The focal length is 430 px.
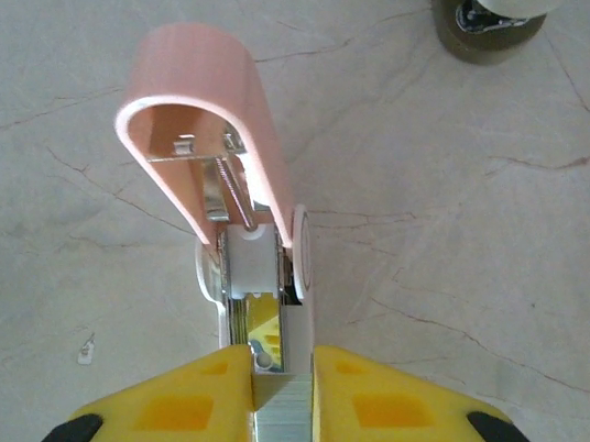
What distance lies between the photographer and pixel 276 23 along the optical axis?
13.1 centimetres

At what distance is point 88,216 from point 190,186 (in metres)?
0.071

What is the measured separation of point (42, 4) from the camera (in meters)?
0.141

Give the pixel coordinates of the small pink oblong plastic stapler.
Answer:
[208, 85]

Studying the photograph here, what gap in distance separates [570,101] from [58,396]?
182mm

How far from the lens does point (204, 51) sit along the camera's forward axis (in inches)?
2.52

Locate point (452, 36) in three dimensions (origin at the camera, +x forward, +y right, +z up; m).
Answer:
(0.118, 0.043, 0.050)

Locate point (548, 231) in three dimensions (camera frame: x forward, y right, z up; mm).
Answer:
(122, 70, -3)

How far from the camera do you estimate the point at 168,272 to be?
137mm

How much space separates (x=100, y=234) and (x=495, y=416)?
0.400ft

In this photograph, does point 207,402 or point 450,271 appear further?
point 450,271

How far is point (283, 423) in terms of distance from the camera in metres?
0.103

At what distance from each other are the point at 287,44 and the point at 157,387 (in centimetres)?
10.3

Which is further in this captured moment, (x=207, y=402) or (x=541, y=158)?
(x=541, y=158)

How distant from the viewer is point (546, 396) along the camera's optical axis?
0.123 m

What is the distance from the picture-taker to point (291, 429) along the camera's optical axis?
0.103 m

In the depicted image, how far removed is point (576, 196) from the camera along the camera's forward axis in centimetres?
12.1

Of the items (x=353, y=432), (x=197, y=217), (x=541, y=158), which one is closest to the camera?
(x=353, y=432)
